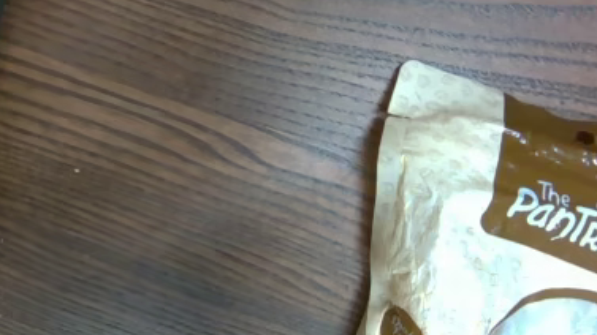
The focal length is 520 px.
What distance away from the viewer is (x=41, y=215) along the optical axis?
21.5 centimetres

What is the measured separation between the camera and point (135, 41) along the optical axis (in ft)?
0.707

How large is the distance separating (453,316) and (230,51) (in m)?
0.138

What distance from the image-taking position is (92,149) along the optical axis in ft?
0.709

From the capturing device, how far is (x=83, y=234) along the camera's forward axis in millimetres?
218

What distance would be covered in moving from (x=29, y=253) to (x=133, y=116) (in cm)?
7.9

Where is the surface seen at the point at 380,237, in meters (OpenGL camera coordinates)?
(0.032, -0.029, -0.215)

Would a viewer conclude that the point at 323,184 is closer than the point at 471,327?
No

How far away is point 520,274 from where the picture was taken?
21.2 centimetres

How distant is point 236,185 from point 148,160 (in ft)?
0.133

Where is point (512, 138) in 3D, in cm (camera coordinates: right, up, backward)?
(8.1, 1.1, -21.4)

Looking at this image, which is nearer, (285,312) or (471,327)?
(471,327)

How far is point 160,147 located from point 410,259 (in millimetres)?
113

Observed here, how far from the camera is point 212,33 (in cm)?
21.9

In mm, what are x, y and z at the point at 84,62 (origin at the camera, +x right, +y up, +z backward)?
(-92, 46, -214)

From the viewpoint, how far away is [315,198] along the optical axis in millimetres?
228

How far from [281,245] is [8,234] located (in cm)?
12.3

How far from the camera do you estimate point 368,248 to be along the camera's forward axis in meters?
0.232

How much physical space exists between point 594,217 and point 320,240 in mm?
103

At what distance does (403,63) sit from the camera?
0.750 ft

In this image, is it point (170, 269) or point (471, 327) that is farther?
point (170, 269)
